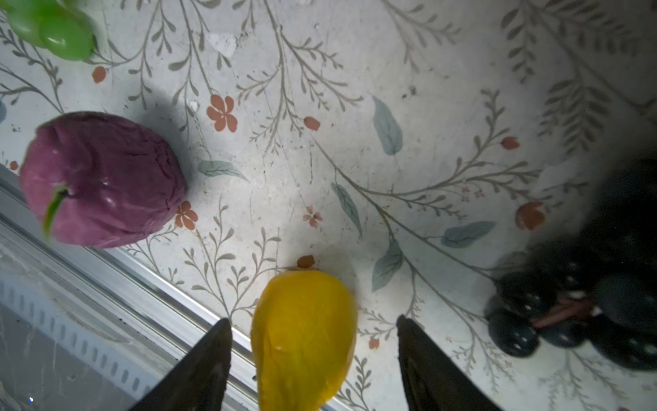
The horizontal offset in the image from the tool tip to the purple fruit at pixel (x=103, y=178) is 3.5 inches left.
Ignoring sideways offset, the purple fruit at pixel (x=103, y=178) is ahead of the fingertips along the gripper's axis by 1.0 inches.
The off-center distance of the yellow fruit at pixel (x=305, y=335) from the gripper centerline is 0.2 inches left.
In camera coordinates, the yellow fruit at pixel (x=305, y=335) has a depth of 3.6 inches.
